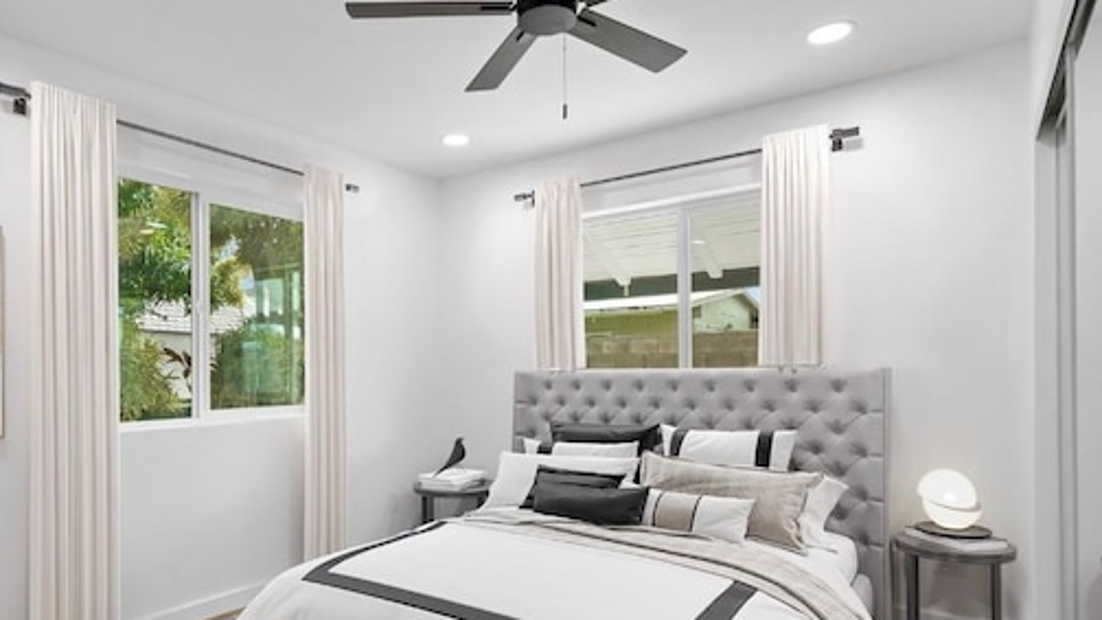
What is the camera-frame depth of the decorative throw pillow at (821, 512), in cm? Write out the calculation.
Edge pixels: (833, 476), (802, 544)
Physical size parallel to the image plane ≈ 33.3 cm
Size in pixels = √((833 - 802)² + (544 - 476)²) = 75 px
Focal length ≈ 710 px
Depth = focal length · physical size / size in pixels = 710 · 33.3 / 75 = 315.2 cm
